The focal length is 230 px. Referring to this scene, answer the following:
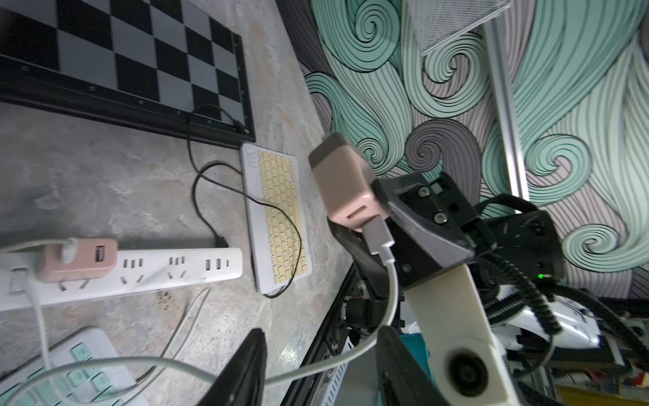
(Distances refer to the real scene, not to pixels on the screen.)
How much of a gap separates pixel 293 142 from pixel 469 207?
42.7cm

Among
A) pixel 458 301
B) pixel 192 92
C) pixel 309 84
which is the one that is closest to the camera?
pixel 458 301

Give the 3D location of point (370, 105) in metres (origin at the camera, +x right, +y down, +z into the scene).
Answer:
(0.143, -0.272, 0.651)

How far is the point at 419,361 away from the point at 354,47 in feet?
2.879

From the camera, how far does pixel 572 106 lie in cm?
48.1

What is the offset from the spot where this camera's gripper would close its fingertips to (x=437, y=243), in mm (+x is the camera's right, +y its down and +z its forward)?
(71, -30, 42)

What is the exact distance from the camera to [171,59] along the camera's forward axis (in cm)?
29.1

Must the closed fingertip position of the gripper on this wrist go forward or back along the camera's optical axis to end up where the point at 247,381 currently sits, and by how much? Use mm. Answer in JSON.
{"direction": "back", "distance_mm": 25}

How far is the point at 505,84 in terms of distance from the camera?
0.488 meters

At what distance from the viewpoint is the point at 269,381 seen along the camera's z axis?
14.1 centimetres

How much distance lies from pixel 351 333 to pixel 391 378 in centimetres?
55.3

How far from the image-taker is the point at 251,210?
1.278ft

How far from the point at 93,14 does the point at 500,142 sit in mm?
752

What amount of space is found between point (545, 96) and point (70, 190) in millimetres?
811

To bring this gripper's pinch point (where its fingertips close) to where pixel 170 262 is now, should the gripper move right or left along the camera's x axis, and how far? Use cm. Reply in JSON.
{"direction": "left", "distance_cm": 17.2}

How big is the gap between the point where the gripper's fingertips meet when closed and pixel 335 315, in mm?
476

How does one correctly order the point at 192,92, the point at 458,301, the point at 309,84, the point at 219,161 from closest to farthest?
the point at 458,301, the point at 192,92, the point at 219,161, the point at 309,84

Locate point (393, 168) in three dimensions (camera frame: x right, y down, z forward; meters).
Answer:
(0.224, -0.110, 0.699)

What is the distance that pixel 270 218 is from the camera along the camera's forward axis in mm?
424

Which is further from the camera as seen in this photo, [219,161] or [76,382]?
[219,161]

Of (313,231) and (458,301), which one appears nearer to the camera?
(458,301)

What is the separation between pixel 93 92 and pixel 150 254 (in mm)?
160

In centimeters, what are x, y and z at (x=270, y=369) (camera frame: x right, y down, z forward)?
(-8.1, 25.0, 37.3)

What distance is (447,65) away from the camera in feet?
1.780

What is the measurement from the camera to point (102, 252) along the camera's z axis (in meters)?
0.187

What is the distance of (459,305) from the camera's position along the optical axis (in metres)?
0.150

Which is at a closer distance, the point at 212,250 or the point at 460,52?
the point at 212,250
